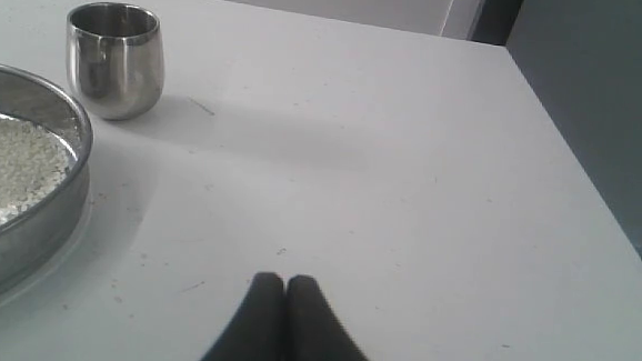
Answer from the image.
Let's figure out how wide the small steel cup is. Answer in inches. A rough figure will do. Answer in JSON.
Answer:
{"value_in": 3}
